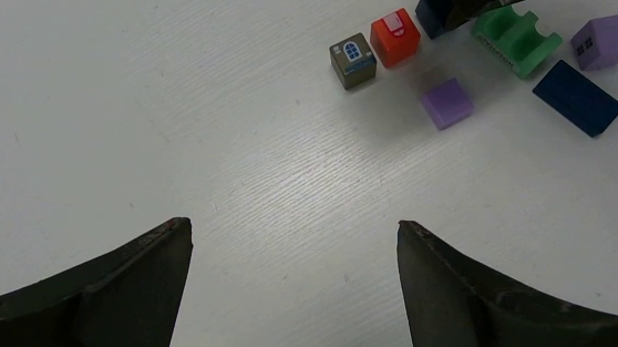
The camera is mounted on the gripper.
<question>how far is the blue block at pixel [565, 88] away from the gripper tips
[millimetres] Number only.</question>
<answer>292</answer>
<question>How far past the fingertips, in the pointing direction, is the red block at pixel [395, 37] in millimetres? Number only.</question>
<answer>223</answer>
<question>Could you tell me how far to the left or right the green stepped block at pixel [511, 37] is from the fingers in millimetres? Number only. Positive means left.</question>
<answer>-161</answer>
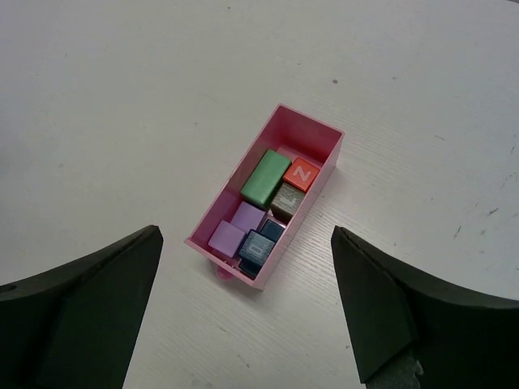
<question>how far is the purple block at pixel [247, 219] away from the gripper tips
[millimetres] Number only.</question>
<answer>183</answer>
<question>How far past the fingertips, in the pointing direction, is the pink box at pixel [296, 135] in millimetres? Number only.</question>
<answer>194</answer>
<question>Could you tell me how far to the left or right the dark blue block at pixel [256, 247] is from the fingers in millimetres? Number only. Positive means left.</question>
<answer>-3</answer>
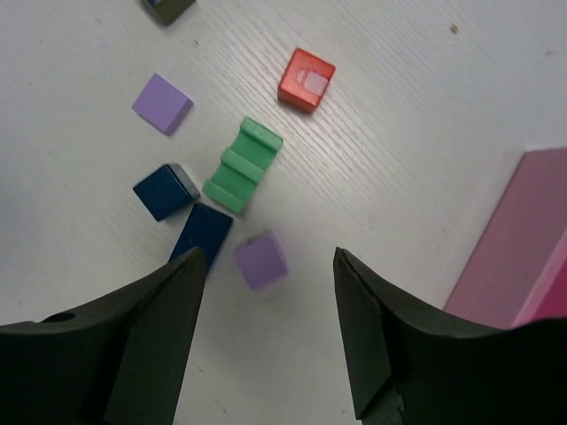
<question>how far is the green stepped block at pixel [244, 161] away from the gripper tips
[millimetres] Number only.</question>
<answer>101</answer>
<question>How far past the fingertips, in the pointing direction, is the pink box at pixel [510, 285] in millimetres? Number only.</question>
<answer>25</answer>
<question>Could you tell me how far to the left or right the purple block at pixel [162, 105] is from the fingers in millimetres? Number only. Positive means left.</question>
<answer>+79</answer>
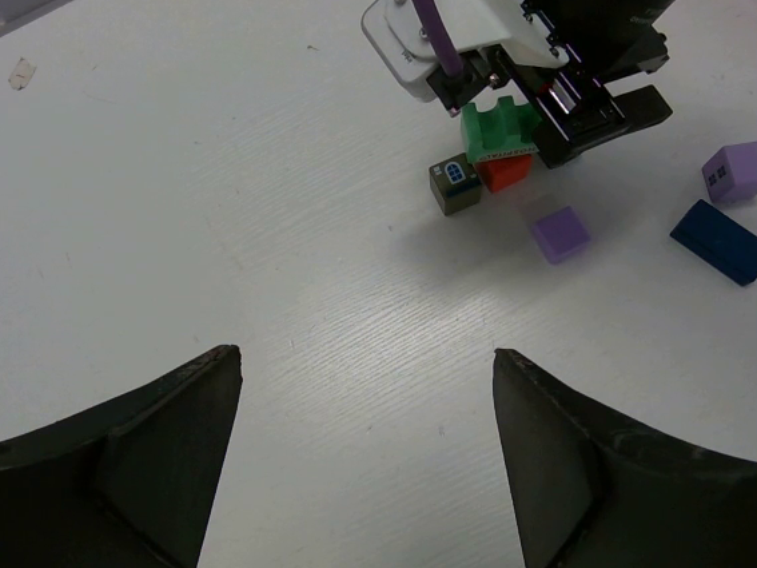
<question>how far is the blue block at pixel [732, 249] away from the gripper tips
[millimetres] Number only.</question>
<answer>319</answer>
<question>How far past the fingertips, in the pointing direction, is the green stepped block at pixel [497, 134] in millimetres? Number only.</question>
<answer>227</answer>
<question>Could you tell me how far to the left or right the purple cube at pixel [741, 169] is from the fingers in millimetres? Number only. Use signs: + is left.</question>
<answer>-244</answer>
